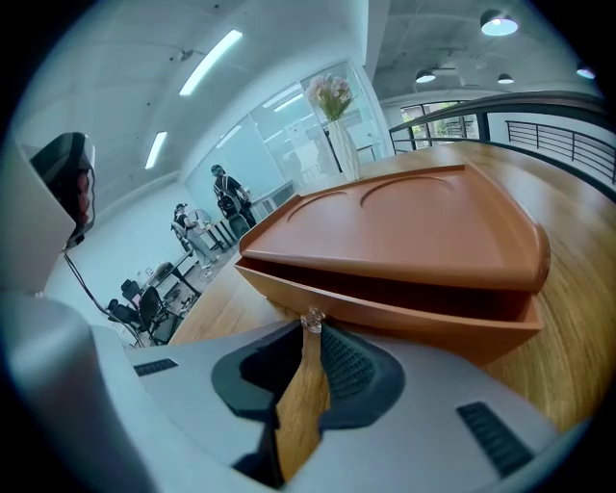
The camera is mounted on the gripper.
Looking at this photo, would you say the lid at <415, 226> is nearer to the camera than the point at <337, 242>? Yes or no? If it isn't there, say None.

yes

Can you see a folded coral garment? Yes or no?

no

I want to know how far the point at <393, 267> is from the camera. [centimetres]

6.2

